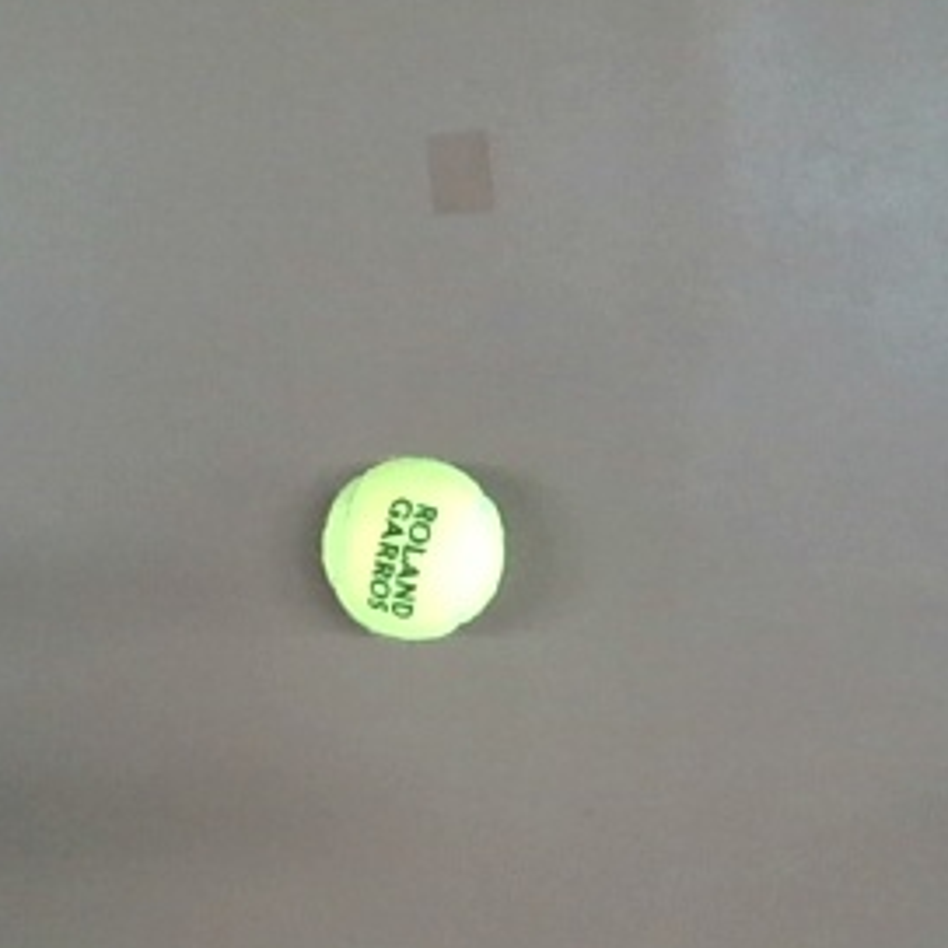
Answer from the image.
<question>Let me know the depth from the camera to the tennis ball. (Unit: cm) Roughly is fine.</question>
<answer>49 cm</answer>
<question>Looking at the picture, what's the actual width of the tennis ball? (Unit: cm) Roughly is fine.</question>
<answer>7 cm</answer>
